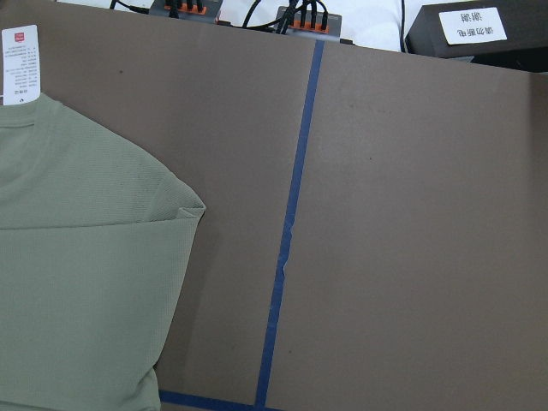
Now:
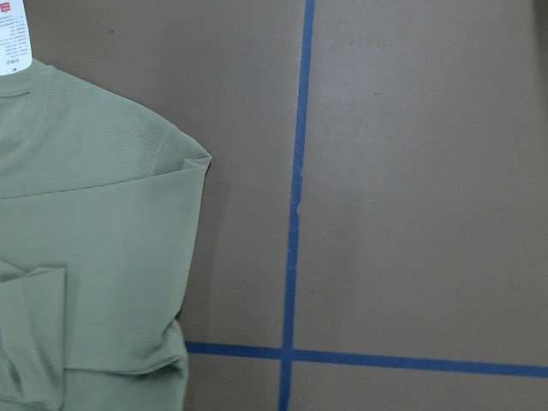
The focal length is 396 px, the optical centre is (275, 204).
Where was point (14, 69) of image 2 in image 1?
[22, 100]
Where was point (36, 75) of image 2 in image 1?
[42, 109]
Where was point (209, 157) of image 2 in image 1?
[203, 207]
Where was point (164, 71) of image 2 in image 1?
[168, 116]
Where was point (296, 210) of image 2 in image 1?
[283, 267]
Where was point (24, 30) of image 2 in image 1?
[35, 62]
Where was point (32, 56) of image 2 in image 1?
[41, 88]
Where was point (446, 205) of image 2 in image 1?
[429, 277]
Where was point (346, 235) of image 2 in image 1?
[329, 297]
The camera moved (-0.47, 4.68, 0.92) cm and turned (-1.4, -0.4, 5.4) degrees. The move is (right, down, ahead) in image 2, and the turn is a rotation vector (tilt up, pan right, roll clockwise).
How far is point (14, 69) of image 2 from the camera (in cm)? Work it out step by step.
Match in image 1: (22, 100)
Lens distortion: small
Without the rotation = (22, 100) rotated by (1.4, 0.4, -5.4) degrees = (15, 114)
Parallax in y = 114 - 69 = 45 px
Pixels from centre = 114 - 204 = -90 px
Depth = (focal length · move down - pixels from centre · move ahead) / parallax = (396 · 4.68 - (-90) · 0.92) / 45 = (1853.28 - (-82.8)) / 45 = 1936.08 / 45 = 43.0 cm
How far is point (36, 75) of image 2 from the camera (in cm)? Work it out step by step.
Match in image 1: (42, 109)
Lens distortion: small
Without the rotation = (42, 109) rotated by (1.4, 0.4, -5.4) degrees = (36, 121)
Parallax in y = 121 - 75 = 46 px
Pixels from centre = 121 - 204 = -83 px
Depth = (focal length · move down - pixels from centre · move ahead) / parallax = (396 · 4.68 - (-83) · 0.92) / 46 = (1853.28 - (-76.36)) / 46 = 1929.64 / 46 = 41.9 cm
